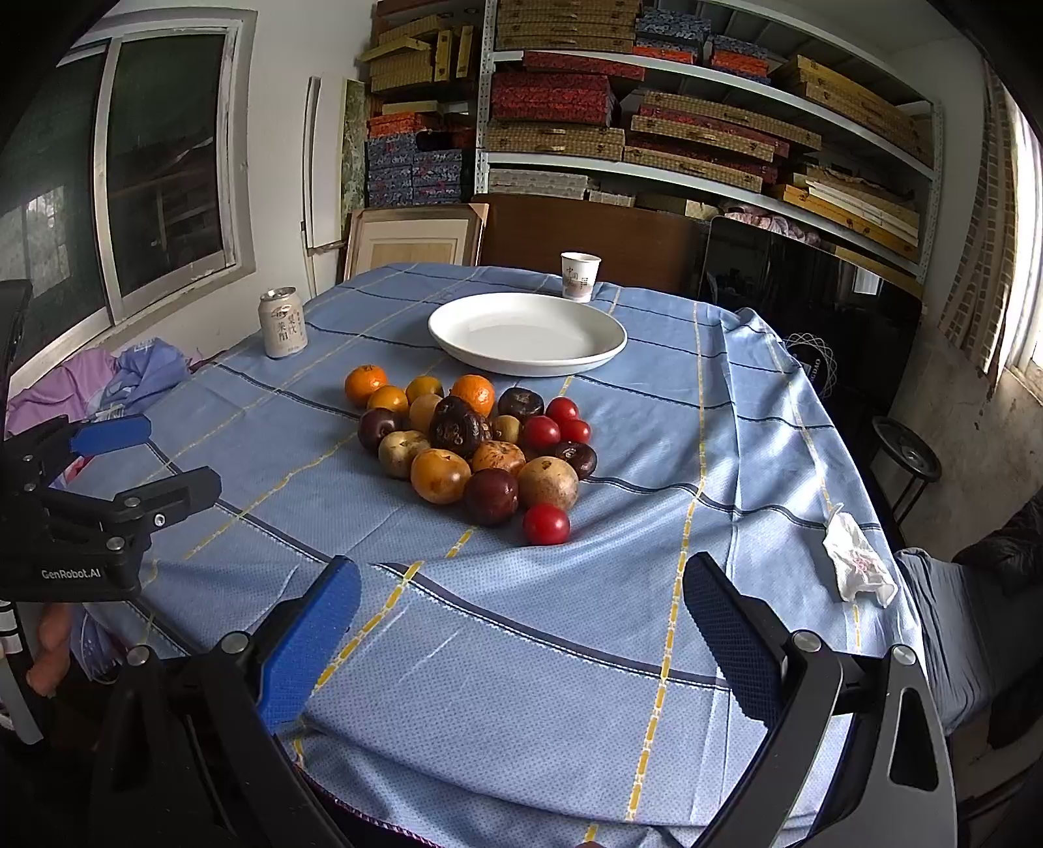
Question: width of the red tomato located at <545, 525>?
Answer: 3.1 centimetres.

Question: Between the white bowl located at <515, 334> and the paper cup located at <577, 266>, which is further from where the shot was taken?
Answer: The paper cup.

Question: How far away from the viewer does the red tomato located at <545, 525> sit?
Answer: 25.7 centimetres.

